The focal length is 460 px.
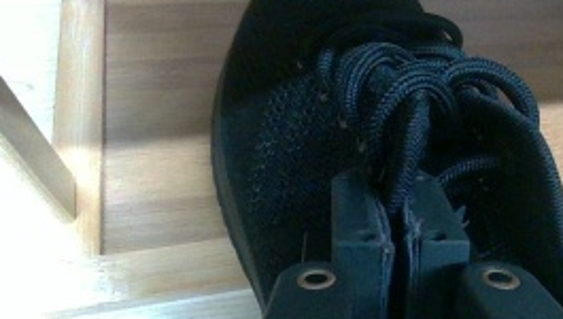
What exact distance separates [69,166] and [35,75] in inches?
2.58

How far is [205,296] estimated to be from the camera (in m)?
0.19

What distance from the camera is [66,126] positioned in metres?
0.22

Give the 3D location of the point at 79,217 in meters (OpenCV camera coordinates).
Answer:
(-0.081, 0.024, 0.196)

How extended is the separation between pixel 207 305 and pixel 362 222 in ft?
0.41

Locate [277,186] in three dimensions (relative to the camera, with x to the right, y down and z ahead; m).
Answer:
(-0.001, 0.008, 0.141)

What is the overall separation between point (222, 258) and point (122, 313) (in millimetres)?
44

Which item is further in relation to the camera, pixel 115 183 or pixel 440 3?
pixel 440 3

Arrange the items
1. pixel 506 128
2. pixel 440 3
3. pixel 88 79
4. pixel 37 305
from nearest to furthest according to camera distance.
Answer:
pixel 506 128
pixel 37 305
pixel 88 79
pixel 440 3

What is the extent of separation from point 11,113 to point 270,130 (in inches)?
3.15

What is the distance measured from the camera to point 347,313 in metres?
0.06

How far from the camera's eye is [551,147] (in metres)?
0.23

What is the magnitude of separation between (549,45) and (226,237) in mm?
230

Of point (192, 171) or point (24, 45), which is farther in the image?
point (24, 45)

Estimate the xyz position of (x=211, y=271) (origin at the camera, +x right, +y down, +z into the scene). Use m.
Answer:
(-0.027, 0.045, 0.187)

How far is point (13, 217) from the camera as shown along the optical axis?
206 millimetres

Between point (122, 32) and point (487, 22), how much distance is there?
215 millimetres

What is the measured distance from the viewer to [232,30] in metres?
0.27

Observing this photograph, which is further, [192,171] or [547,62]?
[547,62]

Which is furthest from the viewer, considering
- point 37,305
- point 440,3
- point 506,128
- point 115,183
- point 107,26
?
point 440,3

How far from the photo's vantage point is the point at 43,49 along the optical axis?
25.5cm

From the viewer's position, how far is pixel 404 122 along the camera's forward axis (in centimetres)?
9.5

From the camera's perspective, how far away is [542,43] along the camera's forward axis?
276 millimetres
